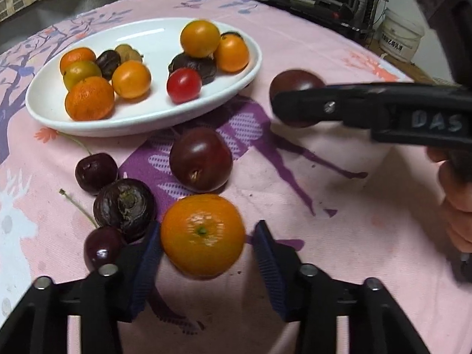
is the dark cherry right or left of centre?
Left.
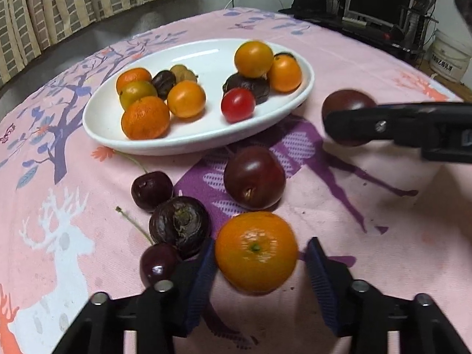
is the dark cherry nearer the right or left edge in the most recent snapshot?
Left.
